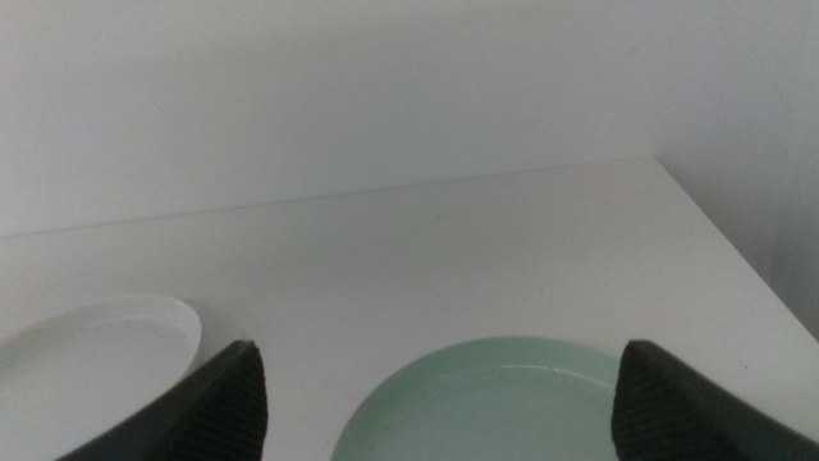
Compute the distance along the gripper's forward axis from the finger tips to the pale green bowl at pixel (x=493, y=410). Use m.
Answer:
Approximately 0.178 m
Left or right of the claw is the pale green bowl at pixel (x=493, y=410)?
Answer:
Right
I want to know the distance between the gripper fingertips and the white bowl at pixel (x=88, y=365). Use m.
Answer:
Approximately 0.397 m
